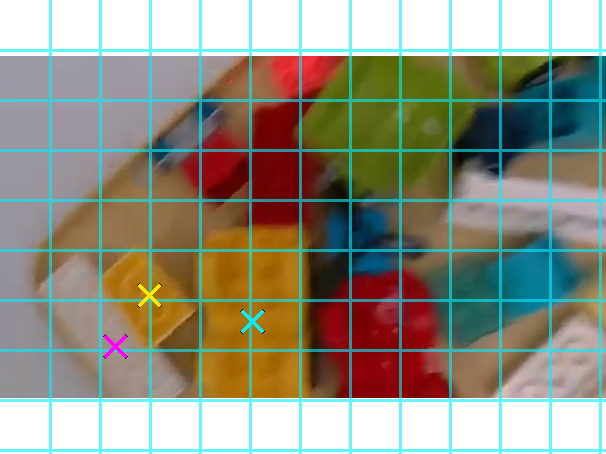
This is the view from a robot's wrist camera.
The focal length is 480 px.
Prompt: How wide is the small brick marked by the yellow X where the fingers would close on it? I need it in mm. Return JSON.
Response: {"result_mm": 34}

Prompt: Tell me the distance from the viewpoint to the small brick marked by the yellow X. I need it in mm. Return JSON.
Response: {"result_mm": 262}

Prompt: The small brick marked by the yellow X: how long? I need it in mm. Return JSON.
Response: {"result_mm": 49}

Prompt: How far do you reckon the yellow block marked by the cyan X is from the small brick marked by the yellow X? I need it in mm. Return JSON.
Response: {"result_mm": 63}

